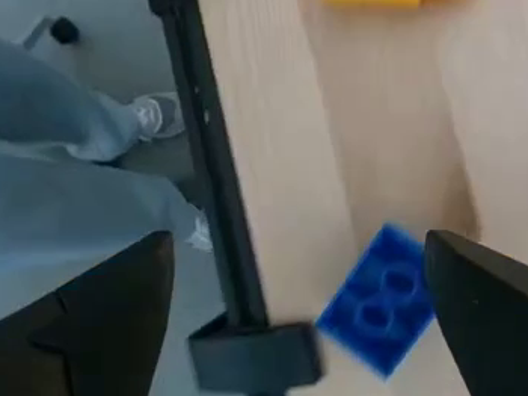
The blue brick at (379, 300) has a depth from the camera of 17.4 cm.
The off-center distance of the blue brick at (379, 300) from the gripper centerline is 3.5 cm right.
